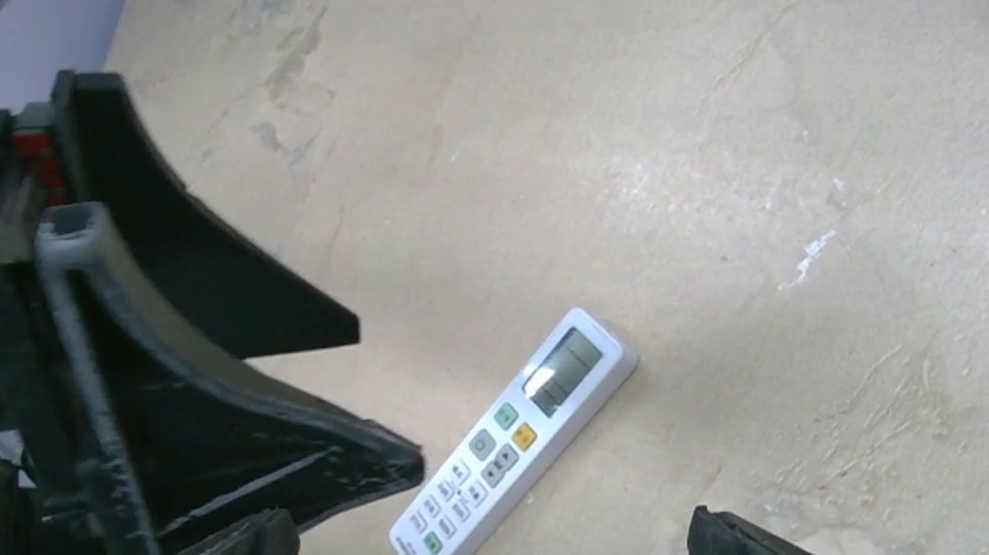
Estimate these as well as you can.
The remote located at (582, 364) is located 18cm from the end effector's fingertips.
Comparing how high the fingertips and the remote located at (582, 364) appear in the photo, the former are lower.
